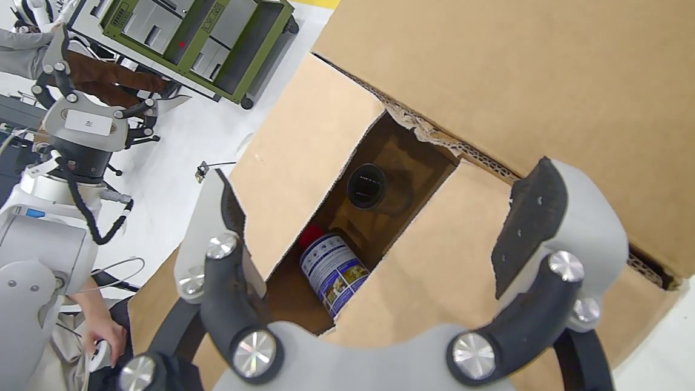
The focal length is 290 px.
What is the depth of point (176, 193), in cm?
198.0
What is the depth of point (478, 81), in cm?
17.4
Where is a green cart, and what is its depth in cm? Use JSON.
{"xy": [182, 11], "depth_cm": 151.0}
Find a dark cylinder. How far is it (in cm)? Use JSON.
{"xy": [366, 187], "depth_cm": 33.2}
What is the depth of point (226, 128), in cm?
190.4
